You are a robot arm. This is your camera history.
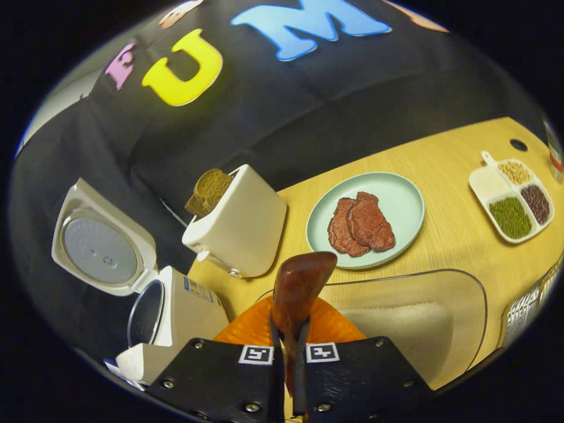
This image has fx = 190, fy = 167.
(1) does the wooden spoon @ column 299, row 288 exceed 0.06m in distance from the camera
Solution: Yes
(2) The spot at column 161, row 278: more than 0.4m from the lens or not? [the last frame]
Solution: No
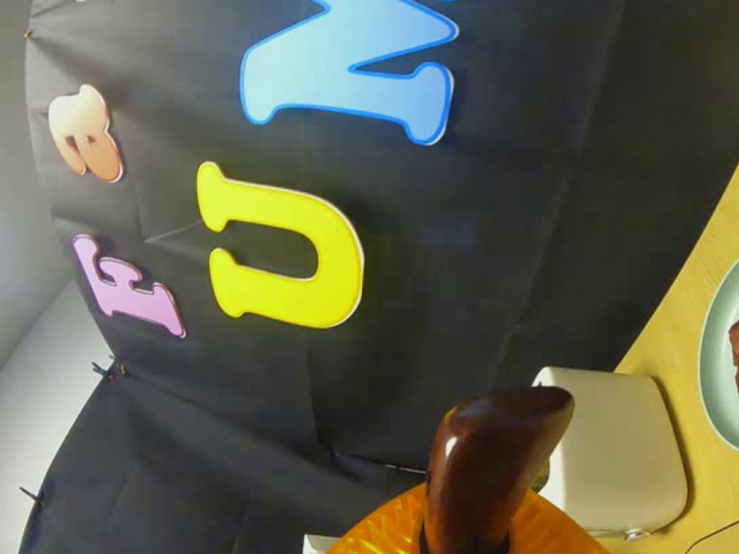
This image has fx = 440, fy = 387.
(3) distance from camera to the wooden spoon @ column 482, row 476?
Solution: About 0.080m from the camera.
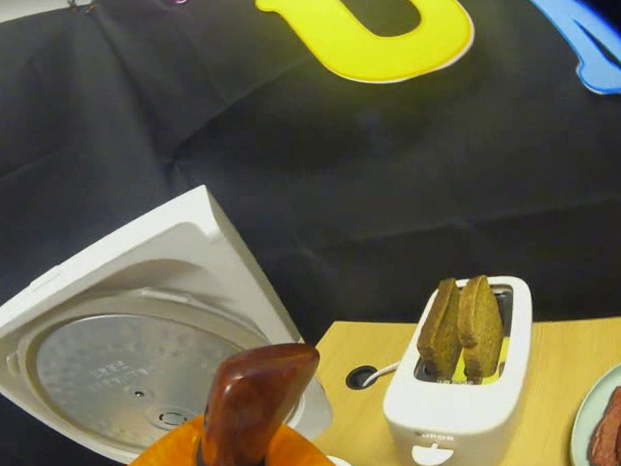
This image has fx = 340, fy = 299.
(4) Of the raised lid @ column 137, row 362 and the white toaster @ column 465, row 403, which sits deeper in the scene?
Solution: The white toaster is farther.
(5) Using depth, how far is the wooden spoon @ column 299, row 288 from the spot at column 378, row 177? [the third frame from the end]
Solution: I'd say 0.317m.
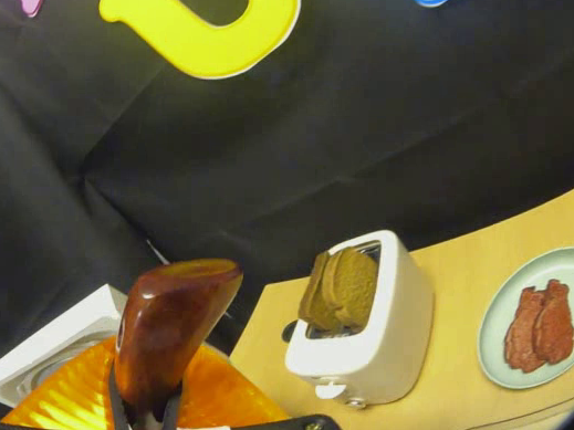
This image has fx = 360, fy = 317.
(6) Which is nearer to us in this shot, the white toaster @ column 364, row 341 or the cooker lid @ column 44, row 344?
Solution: The cooker lid is closest.
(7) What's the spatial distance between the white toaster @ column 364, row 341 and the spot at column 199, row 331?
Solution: Straight line: 0.311m.
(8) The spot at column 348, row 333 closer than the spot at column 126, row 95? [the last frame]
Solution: Yes
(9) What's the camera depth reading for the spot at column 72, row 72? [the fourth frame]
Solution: It's 0.584m away.
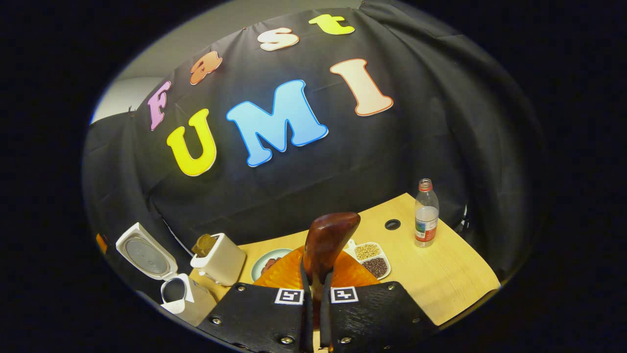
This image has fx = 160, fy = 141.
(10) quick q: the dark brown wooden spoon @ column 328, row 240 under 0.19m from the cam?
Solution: Yes
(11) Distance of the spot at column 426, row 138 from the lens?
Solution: About 0.478m.
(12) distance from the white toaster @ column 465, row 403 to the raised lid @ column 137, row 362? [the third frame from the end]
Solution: About 0.245m.
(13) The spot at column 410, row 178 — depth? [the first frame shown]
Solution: The camera is 0.296m from the spot at column 410, row 178.
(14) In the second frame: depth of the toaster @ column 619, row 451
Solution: I'd estimate 0.335m.
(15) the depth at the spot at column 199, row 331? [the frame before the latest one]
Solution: It's about 0.091m away.
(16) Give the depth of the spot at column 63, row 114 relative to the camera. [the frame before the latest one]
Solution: I'd say 0.660m.
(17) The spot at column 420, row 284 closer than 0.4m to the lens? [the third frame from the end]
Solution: No
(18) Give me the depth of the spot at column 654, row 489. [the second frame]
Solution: Depth: 0.295m.
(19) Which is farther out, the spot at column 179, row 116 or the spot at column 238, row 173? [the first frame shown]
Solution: It's the spot at column 179, row 116.
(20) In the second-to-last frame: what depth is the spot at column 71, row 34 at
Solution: About 0.517m.
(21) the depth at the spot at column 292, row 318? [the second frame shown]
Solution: Around 0.748m.
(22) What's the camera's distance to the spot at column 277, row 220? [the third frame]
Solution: I'd estimate 0.635m.
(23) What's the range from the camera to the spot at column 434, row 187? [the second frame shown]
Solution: Maybe 0.541m.
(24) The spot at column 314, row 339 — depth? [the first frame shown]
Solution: It's 0.076m away.
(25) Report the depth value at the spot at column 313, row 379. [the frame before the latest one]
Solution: 0.371m.
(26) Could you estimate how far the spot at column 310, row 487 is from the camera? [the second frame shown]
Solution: It's about 0.923m away.
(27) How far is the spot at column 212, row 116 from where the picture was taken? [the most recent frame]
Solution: I'd estimate 0.529m.
